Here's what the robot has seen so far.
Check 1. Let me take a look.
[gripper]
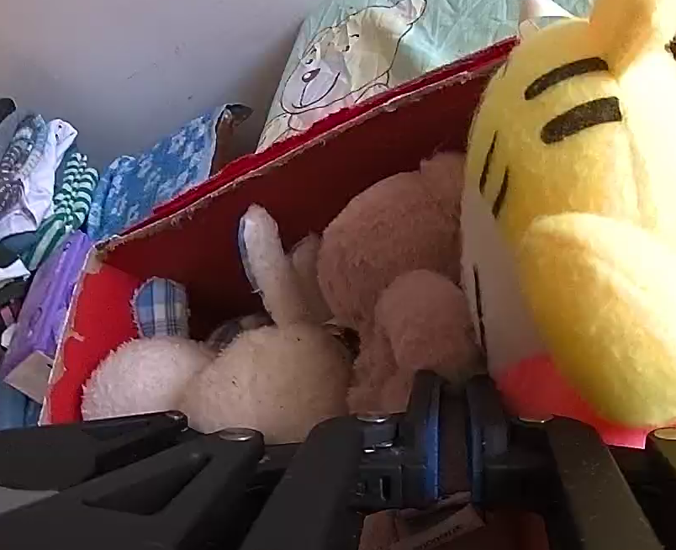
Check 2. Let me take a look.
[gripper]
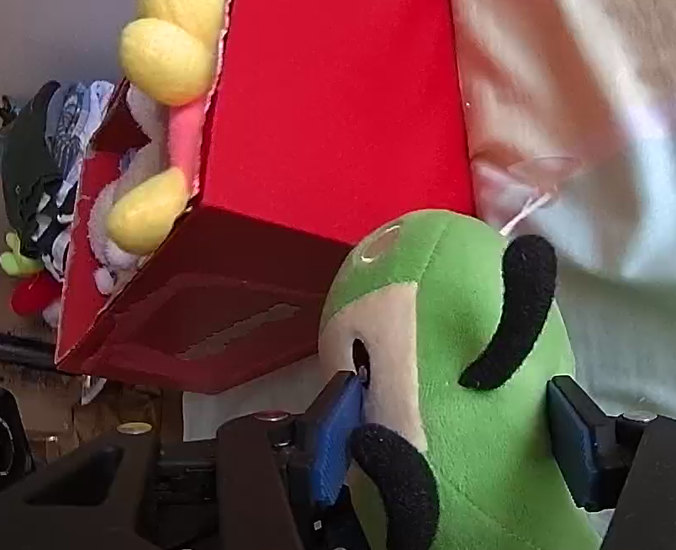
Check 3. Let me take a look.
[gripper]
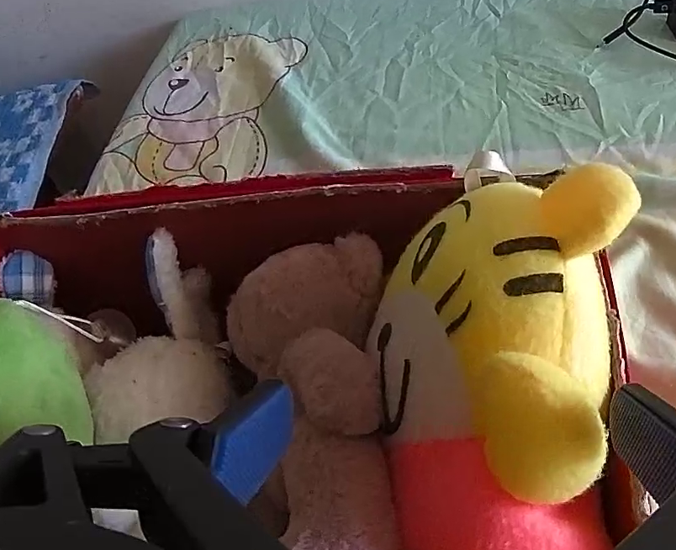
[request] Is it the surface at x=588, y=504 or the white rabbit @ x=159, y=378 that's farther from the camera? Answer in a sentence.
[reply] That's the white rabbit @ x=159, y=378.
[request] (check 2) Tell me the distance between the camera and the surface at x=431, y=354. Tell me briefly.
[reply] Depth: 126 millimeters.
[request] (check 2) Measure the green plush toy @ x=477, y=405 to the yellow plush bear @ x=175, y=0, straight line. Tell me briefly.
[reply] 206 millimeters or so.
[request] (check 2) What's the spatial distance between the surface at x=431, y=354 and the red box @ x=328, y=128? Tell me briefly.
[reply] Roughly 135 millimeters in a straight line.
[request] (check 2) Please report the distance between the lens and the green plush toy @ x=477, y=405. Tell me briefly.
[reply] Around 122 millimeters.
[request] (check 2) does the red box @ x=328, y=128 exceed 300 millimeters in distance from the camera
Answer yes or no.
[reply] no
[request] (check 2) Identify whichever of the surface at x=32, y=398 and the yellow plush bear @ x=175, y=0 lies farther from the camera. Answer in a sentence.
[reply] The surface at x=32, y=398 is further.
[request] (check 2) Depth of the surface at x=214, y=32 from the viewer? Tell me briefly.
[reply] 237 millimeters.
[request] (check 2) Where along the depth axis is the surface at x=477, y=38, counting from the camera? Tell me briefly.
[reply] Around 294 millimeters.
